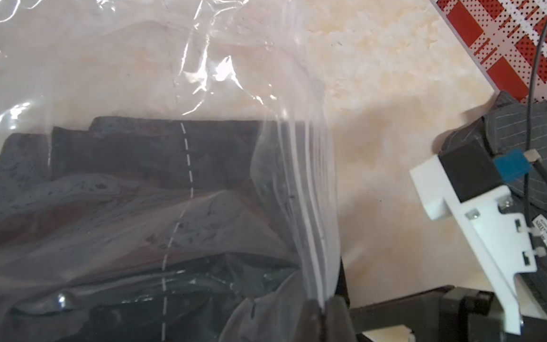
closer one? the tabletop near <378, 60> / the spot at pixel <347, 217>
Between the tabletop near <378, 60> and the spot at pixel <347, 217>, the lens is nearest to the spot at pixel <347, 217>.
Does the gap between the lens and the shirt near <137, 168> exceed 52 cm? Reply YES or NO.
NO
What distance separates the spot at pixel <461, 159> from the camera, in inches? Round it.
The range from the camera to the spot at pixel <461, 159> is 7 in.
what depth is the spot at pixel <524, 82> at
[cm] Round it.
In this image, the depth of the spot at pixel <524, 82> is roughly 41 cm.
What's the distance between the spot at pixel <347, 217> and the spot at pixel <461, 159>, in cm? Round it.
Measured in 3D, the distance from the spot at pixel <347, 217> to the spot at pixel <461, 159> is 13 cm.
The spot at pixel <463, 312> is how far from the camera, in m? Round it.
The distance from the camera to the spot at pixel <463, 312> is 0.15 m.
